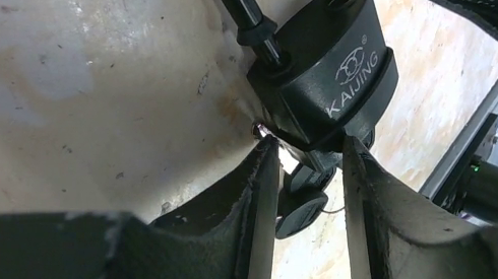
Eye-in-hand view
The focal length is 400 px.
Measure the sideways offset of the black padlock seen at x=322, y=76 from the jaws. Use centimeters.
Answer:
right by 0.3 cm
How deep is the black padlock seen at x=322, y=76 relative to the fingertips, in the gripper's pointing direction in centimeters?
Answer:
roughly 0.6 cm
